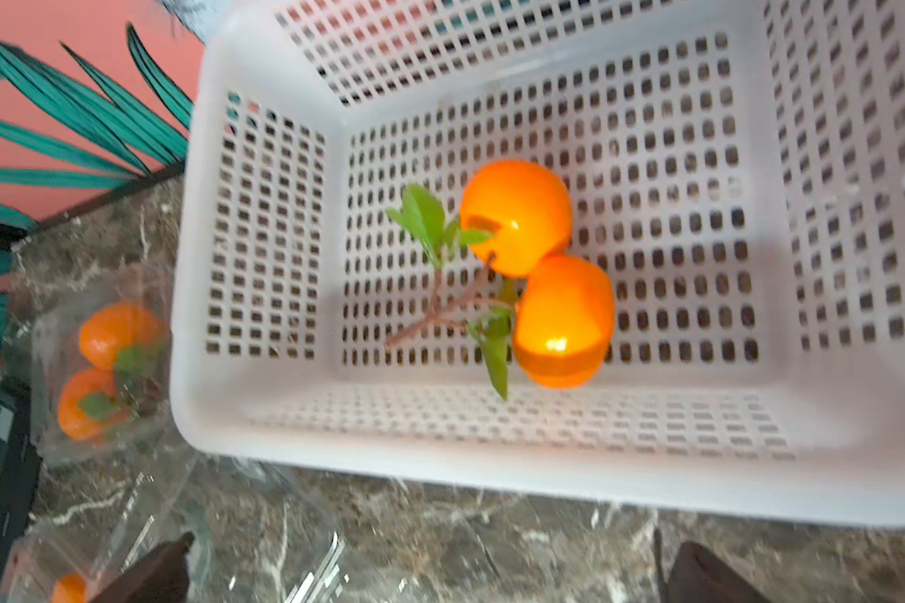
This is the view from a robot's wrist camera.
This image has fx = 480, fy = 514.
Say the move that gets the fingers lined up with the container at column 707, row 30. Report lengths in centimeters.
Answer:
right: 15.6, up: 9.1
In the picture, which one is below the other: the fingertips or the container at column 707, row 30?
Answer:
the fingertips
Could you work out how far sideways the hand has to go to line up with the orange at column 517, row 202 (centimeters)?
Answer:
right: 4.6
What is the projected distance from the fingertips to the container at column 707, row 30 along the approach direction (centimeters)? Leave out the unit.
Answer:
23.9
